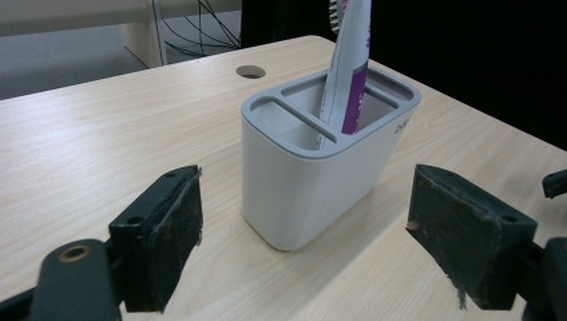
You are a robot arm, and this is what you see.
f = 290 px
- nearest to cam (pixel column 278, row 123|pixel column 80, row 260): pixel column 80, row 260
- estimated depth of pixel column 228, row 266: 0.223 m
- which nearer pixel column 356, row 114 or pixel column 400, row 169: pixel column 356, row 114
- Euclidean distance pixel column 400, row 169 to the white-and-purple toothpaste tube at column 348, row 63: 0.173 m
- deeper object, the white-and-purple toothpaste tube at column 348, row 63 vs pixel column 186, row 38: pixel column 186, row 38
